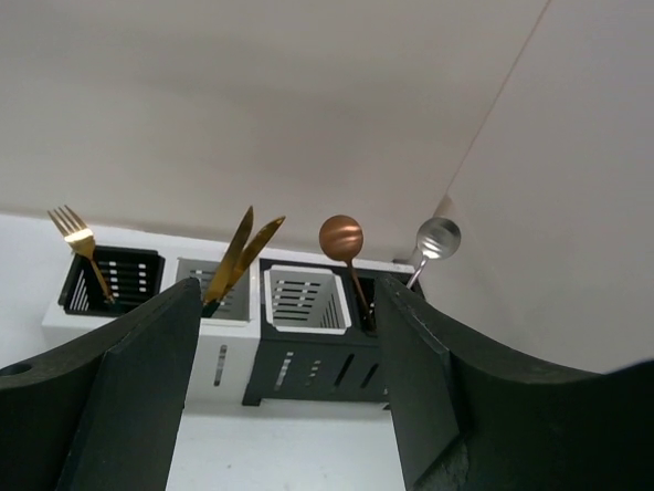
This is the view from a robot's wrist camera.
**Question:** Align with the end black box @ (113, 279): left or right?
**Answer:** left

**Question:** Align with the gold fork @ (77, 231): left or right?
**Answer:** left

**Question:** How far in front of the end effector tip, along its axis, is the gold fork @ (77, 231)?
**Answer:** about 0.190 m

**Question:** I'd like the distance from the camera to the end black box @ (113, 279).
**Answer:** about 0.459 m

